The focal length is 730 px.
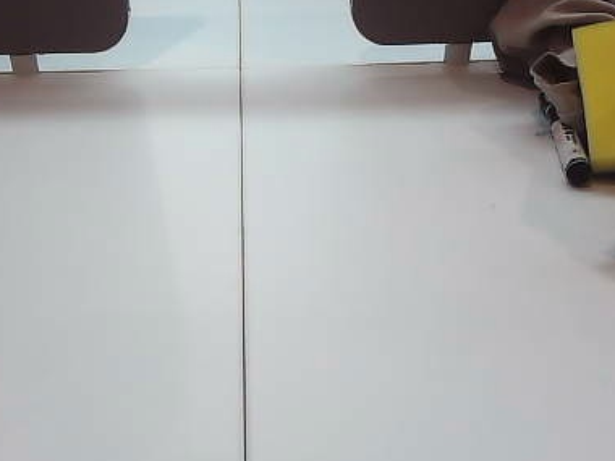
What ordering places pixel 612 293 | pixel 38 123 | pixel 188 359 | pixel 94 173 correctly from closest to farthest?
1. pixel 188 359
2. pixel 612 293
3. pixel 94 173
4. pixel 38 123

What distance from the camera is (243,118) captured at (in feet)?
1.92

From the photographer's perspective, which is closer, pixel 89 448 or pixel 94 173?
pixel 89 448

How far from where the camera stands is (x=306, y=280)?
39.2cm

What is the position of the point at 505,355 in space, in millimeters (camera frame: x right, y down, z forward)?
(90, 57, 345)

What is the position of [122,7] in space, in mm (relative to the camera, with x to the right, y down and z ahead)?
(-163, -197, 639)

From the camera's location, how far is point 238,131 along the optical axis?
0.56 meters

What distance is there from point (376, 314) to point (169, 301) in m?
0.10

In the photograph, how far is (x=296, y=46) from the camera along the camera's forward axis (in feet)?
2.46

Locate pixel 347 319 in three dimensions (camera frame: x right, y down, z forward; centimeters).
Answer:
(1.9, 4.4, 36.3)

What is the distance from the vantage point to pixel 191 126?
568 mm

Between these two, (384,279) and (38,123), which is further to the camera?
(38,123)

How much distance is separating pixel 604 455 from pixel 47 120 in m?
0.46

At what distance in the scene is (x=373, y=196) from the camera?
47.5 cm

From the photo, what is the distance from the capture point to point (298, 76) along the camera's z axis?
0.67m

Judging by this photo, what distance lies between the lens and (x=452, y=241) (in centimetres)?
43.0

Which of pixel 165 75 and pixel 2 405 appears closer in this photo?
pixel 2 405

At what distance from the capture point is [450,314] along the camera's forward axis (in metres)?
0.37

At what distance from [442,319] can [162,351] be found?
13.7cm

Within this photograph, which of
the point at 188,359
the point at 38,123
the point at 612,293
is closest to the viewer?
the point at 188,359

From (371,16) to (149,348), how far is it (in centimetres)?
43.5

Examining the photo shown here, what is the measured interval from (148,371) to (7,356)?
0.07 metres

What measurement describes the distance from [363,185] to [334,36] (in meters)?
0.34
